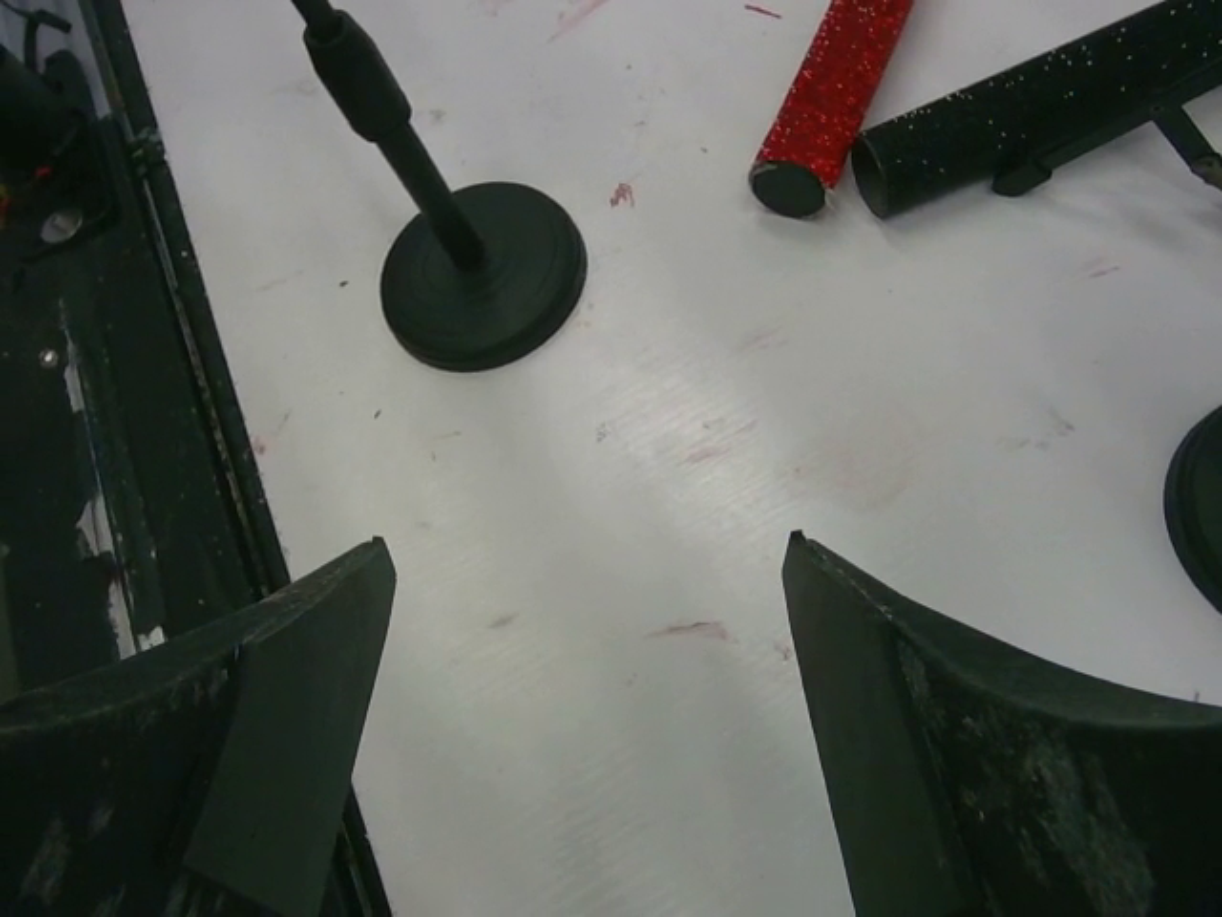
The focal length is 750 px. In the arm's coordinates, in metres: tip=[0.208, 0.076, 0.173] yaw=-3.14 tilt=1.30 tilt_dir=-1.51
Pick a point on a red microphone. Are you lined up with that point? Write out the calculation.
Red microphone: at (799, 161)
Spot straight below the gripper: (685, 678)
Gap right in the picture ~ 0.065 m
Gap up in the picture ~ 0.216 m
Picture right, in the arm's axes = (cos(yaw), sin(yaw)) = (cos(-3.14), sin(-3.14)) = (-1.000, -0.002)
Picture up, in the arm's axes = (-sin(yaw), cos(yaw)) = (0.002, -1.000)
Move = gap right * picture right + gap up * picture up = 0.065 * (-1.000, -0.002) + 0.216 * (0.002, -1.000) = (-0.065, -0.216) m
New position = tip + move = (0.208, 0.076) + (-0.065, -0.216) = (0.143, -0.140) m
Length of the move = sqrt((-0.065)**2 + (-0.216)**2) = 0.226 m
Lined up (within 0.02 m)? 0.226 >= 0.02, so no
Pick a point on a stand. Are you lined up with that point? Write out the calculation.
Stand: at (485, 272)
Spot straight below the gripper: (685, 678)
Gap right in the picture ~ -0.089 m
Gap up in the picture ~ 0.197 m
Picture right, in the arm's axes = (cos(yaw), sin(yaw)) = (cos(-3.14), sin(-3.14)) = (-1.000, -0.002)
Picture up, in the arm's axes = (-sin(yaw), cos(yaw)) = (0.002, -1.000)
Move = gap right * picture right + gap up * picture up = -0.089 * (-1.000, -0.002) + 0.197 * (0.002, -1.000) = (0.089, -0.197) m
New position = tip + move = (0.208, 0.076) + (0.089, -0.197) = (0.297, -0.121) m
Length of the move = sqrt(0.089**2 + (-0.197)**2) = 0.216 m
Lined up (within 0.02 m)? 0.216 >= 0.02, so no
